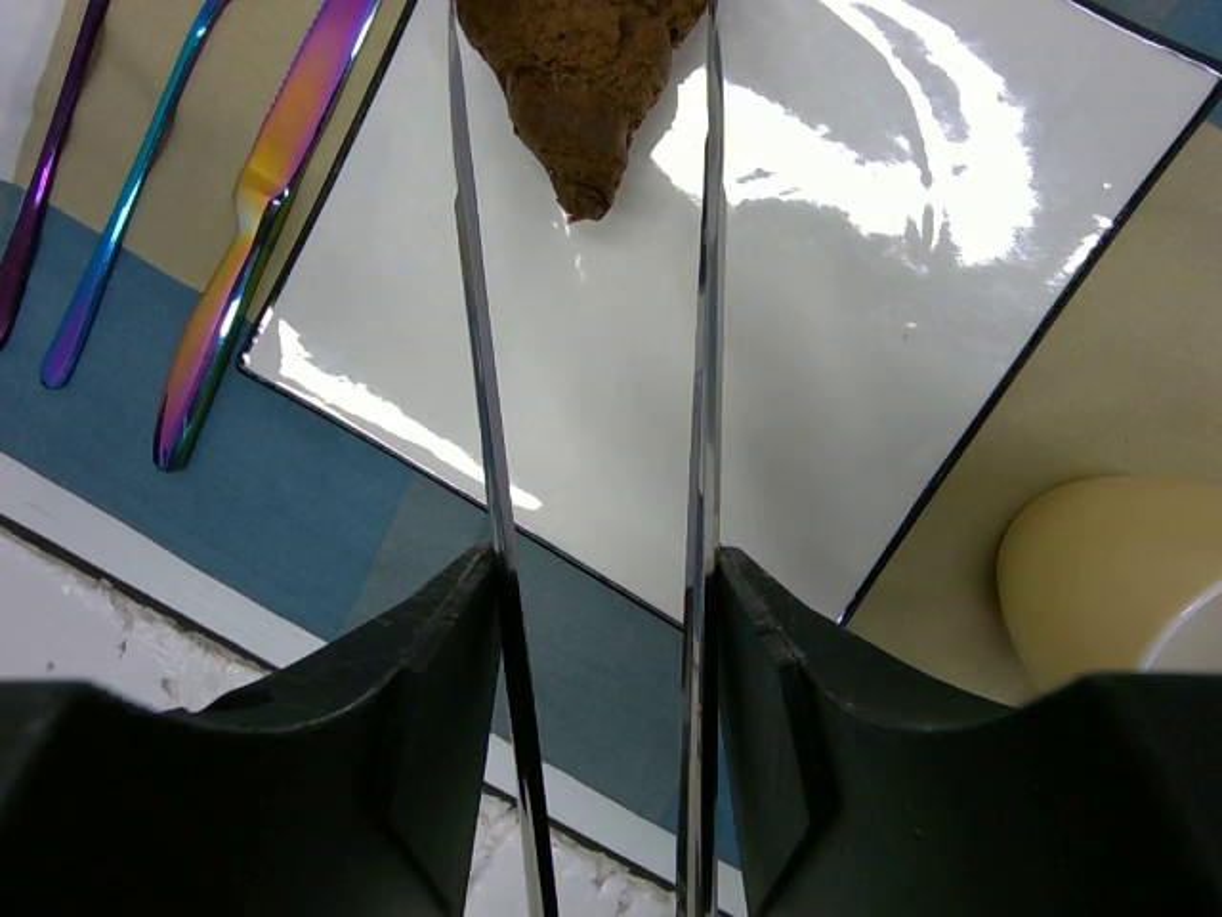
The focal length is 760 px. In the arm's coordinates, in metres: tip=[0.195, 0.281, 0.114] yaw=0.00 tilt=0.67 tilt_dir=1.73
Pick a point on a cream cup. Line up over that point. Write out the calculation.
Cream cup: at (1108, 574)
Spot straight below the gripper: (648, 460)
Error right in the picture ≈ 0.116 m
Error up in the picture ≈ -0.015 m
Picture right, in the arm's axes = (cos(yaw), sin(yaw)) = (cos(0.00), sin(0.00)) = (1.000, 0.000)
Picture up, in the arm's axes = (-sin(yaw), cos(yaw)) = (0.000, 1.000)
Move = error right × picture right + error up × picture up = 0.116 × (1.000, 0.000) + (-0.015) × (0.000, 1.000) = (0.116, -0.015) m
Target = tip + move = (0.195, 0.281) + (0.116, -0.015) = (0.311, 0.266) m
Distance to move = √(0.116² + (-0.015)²) = 0.117 m
Lined up before moving (within 0.02 m)? 0.117 ≥ 0.02, so no
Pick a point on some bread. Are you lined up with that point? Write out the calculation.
Bread: at (573, 77)
Spot straight below the gripper: (648, 460)
Error right in the picture ≈ -0.014 m
Error up in the picture ≈ 0.106 m
Picture right, in the arm's axes = (cos(yaw), sin(yaw)) = (cos(0.00), sin(0.00)) = (1.000, 0.000)
Picture up, in the arm's axes = (-sin(yaw), cos(yaw)) = (0.000, 1.000)
Move = error right × picture right + error up × picture up = -0.014 × (1.000, 0.000) + 0.106 × (0.000, 1.000) = (-0.014, 0.106) m
Target = tip + move = (0.195, 0.281) + (-0.014, 0.106) = (0.181, 0.387) m
Distance to move = √((-0.014)² + 0.106²) = 0.107 m
Lined up (within 0.02 m)? 0.107 ≥ 0.02, so no
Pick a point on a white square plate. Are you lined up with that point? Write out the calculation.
White square plate: at (821, 287)
Spot straight below the gripper: (648, 460)
Error right in the picture ≈ 0.054 m
Error up in the picture ≈ 0.054 m
Picture right, in the arm's axes = (cos(yaw), sin(yaw)) = (cos(0.00), sin(0.00)) = (1.000, 0.000)
Picture up, in the arm's axes = (-sin(yaw), cos(yaw)) = (0.000, 1.000)
Move = error right × picture right + error up × picture up = 0.054 × (1.000, 0.000) + 0.054 × (0.000, 1.000) = (0.054, 0.054) m
Target = tip + move = (0.195, 0.281) + (0.054, 0.054) = (0.249, 0.335) m
Distance to move = √(0.054² + 0.054²) = 0.076 m
Lined up (within 0.02 m)? 0.076 ≥ 0.02, so no
